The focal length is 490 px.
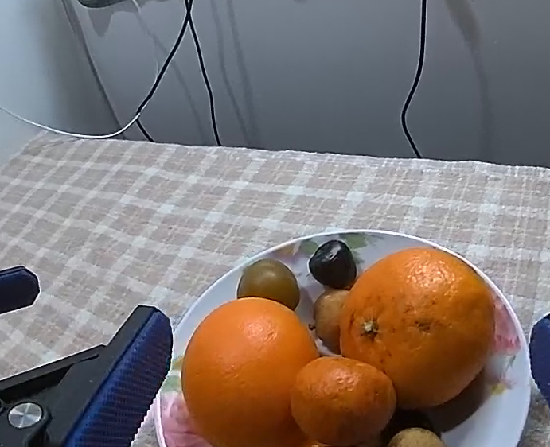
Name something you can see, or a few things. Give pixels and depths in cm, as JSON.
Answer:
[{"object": "plate", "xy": [504, 442], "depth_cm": 16.9}, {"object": "oranges", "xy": [247, 379], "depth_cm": 19.1}]

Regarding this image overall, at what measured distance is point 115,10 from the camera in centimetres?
57.4

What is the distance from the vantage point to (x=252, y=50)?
53.1 cm

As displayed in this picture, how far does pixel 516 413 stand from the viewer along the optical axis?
0.575 feet

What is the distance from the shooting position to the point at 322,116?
0.553 m

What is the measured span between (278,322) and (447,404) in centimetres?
8.7

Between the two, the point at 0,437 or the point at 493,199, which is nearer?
the point at 0,437

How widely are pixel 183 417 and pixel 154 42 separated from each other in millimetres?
495

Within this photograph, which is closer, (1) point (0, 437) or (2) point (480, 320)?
(1) point (0, 437)

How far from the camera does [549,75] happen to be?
397 millimetres

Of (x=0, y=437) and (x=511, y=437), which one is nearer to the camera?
(x=0, y=437)

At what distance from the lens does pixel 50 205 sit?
44.6 cm

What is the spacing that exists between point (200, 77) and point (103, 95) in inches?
7.95

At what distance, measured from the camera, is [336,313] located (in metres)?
0.243

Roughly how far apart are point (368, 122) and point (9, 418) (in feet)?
1.644

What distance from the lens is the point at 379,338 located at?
19.3 centimetres

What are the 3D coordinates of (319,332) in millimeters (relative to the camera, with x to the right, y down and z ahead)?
(22, 56, 249)

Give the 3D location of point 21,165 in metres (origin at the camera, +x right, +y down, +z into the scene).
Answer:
(-0.308, -0.063, 0.532)
